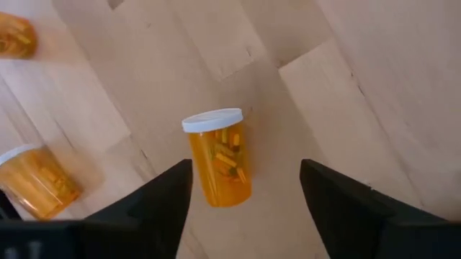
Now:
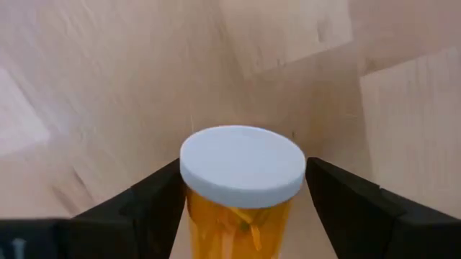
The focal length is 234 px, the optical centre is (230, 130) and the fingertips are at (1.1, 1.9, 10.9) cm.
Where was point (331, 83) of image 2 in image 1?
[263, 76]
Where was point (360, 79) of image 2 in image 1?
[279, 70]
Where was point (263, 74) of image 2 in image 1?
[226, 79]
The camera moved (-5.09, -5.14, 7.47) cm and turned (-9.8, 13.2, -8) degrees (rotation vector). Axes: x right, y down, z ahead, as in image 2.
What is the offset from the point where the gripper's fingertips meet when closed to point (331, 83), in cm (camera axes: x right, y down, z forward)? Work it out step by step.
Same point in image 1: (263, 76)
Lens distortion: small
With the camera's turn undone = (263, 76) rotated by (9.8, -13.2, 8) degrees = (220, 34)
Disparity in x = 220 - 331 = -111 px
Pixels from centre = 220 - 230 = -10 px
Depth = (focal length × move right - pixels from centre × move ahead) / disparity = (234 × (-5.09) - (-10) × 7.47) / (-111) = (-1191.06 - (-74.7)) / (-111) = -1116.36 / (-111) = 10.1 cm
Right of the camera = (x - centre x) × depth / focal length = (331 - 230) × 10.1 / 234 = 4.4 cm
Down from the camera = (y - centre y) × depth / focal length = (83 - 130) × 10.1 / 234 = -2.0 cm
Offset = (right, down, depth) - fingertips = (4.4, -2.0, 10.1) - (1.1, 1.9, 10.9) = (3.3, -3.9, -0.8) cm
Between the fingers? no
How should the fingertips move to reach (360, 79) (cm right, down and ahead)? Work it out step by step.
Same point in image 1: (279, 70)
Lens distortion: small
With the camera's turn undone = (279, 70) rotated by (9.8, -13.2, 8) degrees = (237, 31)
Disparity in x = 237 - 360 = -123 px
Pixels from centre = 237 - 230 = 7 px
Depth = (focal length × move right - pixels from centre × move ahead) / disparity = (234 × (-5.09) - 7 × 7.47) / (-123) = (-1191.06 - 52.29) / (-123) = -1243.35 / (-123) = 10.1 cm
Right of the camera = (x - centre x) × depth / focal length = (360 - 230) × 10.1 / 234 = 5.6 cm
Down from the camera = (y - centre y) × depth / focal length = (79 - 130) × 10.1 / 234 = -2.2 cm
Offset = (right, down, depth) - fingertips = (5.6, -2.2, 10.1) - (1.1, 1.9, 10.9) = (4.5, -4.1, -0.8) cm
Between the fingers? no
